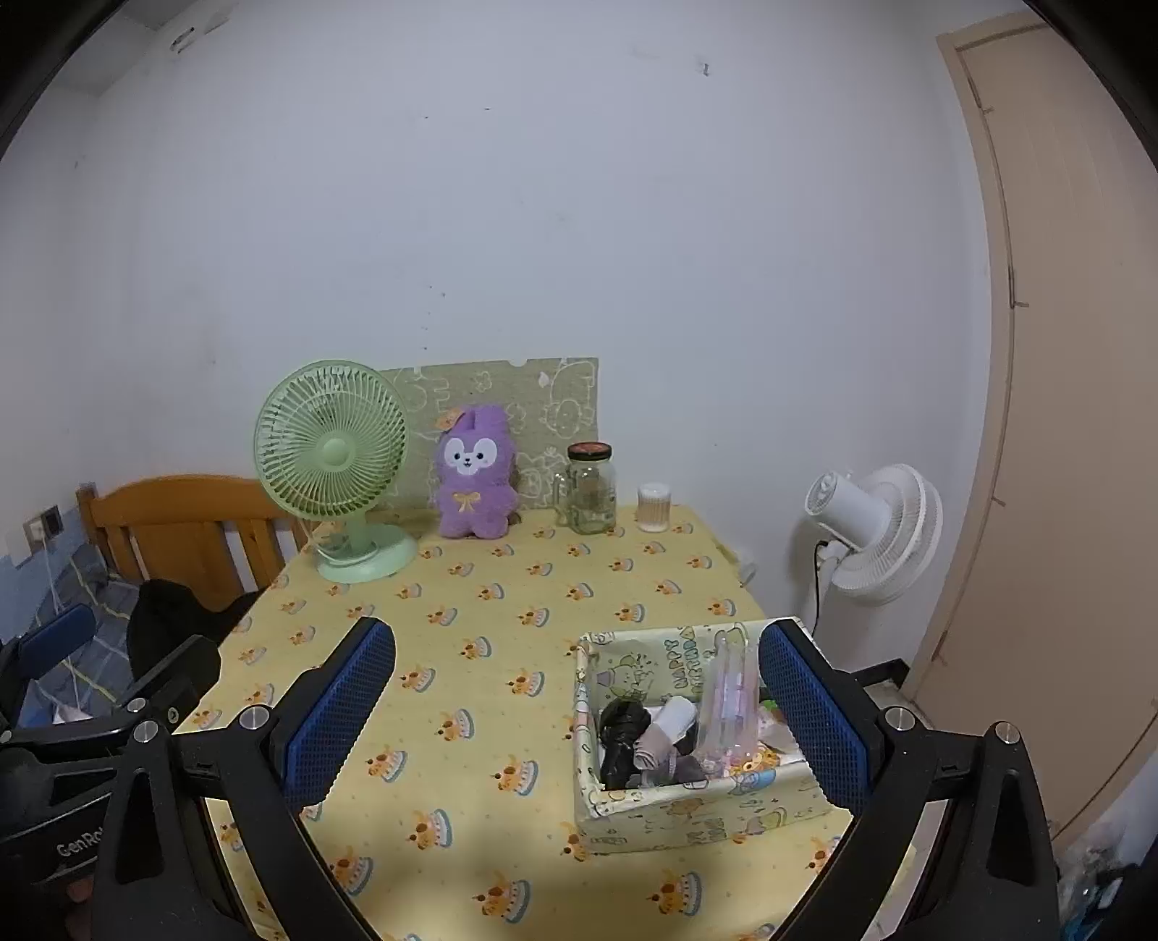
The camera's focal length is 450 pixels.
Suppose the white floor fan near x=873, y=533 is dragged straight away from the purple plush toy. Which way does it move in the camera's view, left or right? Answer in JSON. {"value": "right"}
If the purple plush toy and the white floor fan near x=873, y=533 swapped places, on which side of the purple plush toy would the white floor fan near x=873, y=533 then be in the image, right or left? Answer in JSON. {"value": "left"}
